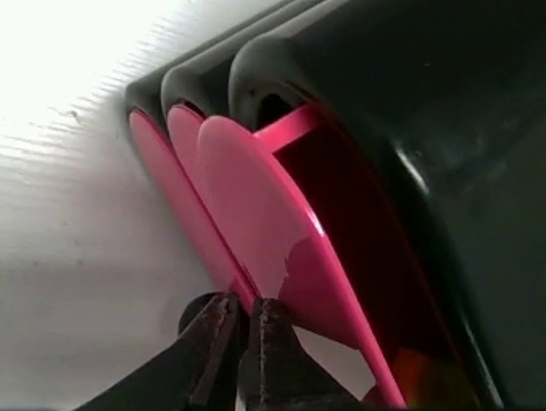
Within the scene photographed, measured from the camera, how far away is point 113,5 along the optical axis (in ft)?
0.848

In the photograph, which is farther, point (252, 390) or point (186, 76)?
point (186, 76)

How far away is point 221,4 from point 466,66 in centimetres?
18.6

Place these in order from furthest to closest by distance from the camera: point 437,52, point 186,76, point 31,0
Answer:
point 31,0 → point 186,76 → point 437,52

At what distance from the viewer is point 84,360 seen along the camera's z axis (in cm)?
26.6

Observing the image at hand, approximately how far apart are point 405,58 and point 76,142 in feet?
0.588

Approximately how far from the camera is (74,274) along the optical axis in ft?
0.859

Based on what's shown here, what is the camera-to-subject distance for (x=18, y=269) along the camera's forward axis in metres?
0.252

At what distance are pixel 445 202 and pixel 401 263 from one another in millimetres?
18

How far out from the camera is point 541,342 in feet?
0.389

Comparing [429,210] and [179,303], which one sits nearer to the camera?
[429,210]

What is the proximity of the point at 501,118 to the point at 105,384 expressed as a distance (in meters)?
0.217

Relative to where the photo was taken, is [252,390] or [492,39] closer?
[252,390]

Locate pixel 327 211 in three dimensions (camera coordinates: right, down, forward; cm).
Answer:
(1.0, 0.1, 11.7)

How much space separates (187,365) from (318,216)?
37 millimetres

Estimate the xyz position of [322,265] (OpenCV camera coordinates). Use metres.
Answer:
(0.009, 0.011, 0.118)

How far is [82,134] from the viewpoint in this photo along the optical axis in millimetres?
258

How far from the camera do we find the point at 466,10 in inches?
4.55

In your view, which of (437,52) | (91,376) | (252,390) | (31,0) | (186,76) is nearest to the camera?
(252,390)

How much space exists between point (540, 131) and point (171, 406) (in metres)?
0.080

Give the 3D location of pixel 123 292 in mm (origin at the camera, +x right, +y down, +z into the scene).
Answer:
(-65, 38, 271)

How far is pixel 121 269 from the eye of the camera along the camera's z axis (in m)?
0.270

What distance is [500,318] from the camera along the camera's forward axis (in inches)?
4.48
